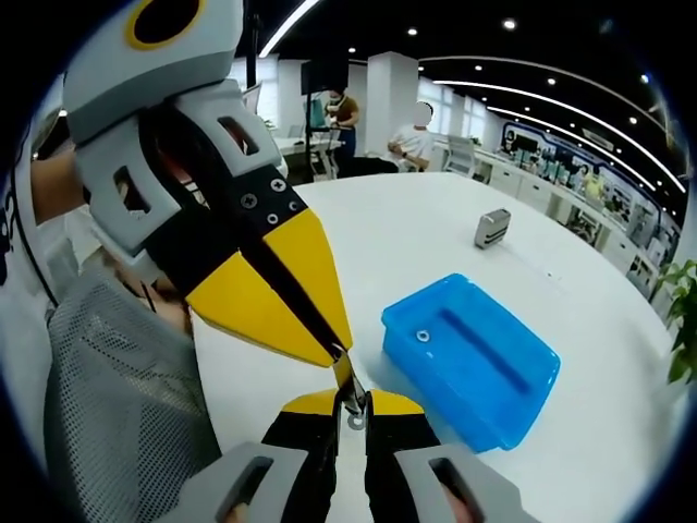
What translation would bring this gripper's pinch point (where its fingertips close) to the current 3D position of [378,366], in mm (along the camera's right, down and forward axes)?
(23, 29, 93)

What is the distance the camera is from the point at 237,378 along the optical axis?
0.643ft

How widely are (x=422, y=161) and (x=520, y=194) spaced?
1.120m

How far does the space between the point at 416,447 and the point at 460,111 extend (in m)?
5.744

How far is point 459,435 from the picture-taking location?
0.155 meters

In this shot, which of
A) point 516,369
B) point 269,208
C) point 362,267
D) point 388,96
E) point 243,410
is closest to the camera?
point 269,208

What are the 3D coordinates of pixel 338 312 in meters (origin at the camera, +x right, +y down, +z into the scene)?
(-0.004, 0.011, 0.072)

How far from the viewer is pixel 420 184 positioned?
73.7 cm

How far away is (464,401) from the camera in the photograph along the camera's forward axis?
142 millimetres

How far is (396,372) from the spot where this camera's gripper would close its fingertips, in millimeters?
103

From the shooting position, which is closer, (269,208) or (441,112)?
(269,208)

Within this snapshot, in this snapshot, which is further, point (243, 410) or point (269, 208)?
point (243, 410)

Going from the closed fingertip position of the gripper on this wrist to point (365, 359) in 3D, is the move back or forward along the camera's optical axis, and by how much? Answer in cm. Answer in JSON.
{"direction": "forward", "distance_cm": 10.1}

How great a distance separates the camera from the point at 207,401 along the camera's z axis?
170mm

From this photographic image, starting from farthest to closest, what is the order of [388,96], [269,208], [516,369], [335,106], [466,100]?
[466,100] > [388,96] > [335,106] > [516,369] > [269,208]

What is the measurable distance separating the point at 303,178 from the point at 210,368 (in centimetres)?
204.3

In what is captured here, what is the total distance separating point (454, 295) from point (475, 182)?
2.940ft

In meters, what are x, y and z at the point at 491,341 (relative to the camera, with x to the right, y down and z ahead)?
(0.160, 0.074, 0.221)

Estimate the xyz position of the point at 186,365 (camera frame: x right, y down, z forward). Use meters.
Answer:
(-0.185, 0.100, 0.196)

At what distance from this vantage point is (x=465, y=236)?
444mm

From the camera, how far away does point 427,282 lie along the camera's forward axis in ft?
1.062

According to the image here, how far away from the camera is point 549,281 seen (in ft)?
1.094

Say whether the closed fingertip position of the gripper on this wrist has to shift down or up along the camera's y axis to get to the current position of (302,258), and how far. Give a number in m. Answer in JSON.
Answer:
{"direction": "up", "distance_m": 0.067}

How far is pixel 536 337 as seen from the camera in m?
0.174

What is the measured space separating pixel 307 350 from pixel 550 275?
1.703 ft

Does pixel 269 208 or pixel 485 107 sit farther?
pixel 485 107

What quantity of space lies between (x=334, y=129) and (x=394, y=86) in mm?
2189
